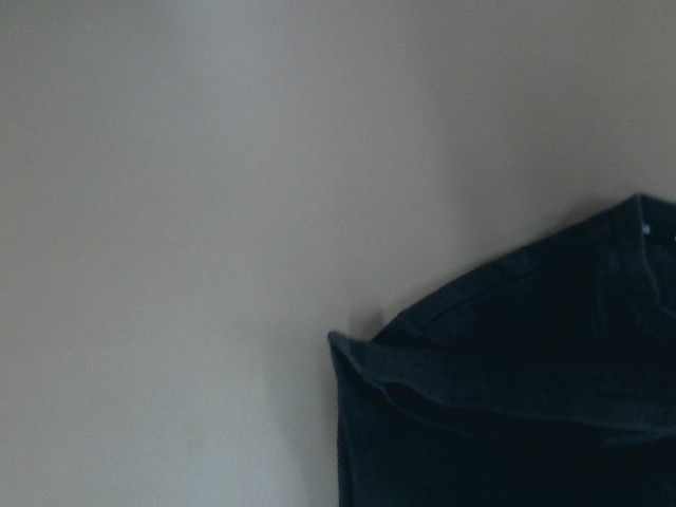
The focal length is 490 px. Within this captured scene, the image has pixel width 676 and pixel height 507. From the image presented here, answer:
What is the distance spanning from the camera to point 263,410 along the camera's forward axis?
253 millimetres

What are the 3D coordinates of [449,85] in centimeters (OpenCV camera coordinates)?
(6.5, -10.1, 28.9)

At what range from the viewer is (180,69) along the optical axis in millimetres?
298

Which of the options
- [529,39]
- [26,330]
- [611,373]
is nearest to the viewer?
[611,373]

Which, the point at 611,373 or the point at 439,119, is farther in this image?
the point at 439,119

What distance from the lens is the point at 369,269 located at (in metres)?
0.268

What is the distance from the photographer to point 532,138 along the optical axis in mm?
281

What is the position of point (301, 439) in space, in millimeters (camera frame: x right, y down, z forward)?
(-19, 93, 250)

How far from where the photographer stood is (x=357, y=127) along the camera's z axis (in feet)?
0.941

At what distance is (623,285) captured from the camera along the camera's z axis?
25.0 centimetres

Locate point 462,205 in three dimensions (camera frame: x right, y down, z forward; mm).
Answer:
(69, -28, 274)

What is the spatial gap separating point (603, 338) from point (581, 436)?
0.163ft

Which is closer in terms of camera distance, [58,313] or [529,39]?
[58,313]

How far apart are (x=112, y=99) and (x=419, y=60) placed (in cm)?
18.6

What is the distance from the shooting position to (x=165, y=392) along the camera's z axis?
0.256 metres

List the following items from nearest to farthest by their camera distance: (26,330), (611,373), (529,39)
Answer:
(611,373) → (26,330) → (529,39)

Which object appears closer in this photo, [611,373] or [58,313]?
[611,373]

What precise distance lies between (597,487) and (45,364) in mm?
280

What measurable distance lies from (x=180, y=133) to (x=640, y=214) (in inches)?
10.21

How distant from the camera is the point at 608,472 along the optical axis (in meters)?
0.224

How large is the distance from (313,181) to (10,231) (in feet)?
0.571

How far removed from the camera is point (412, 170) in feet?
0.915

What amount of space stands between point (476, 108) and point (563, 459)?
19.1 centimetres
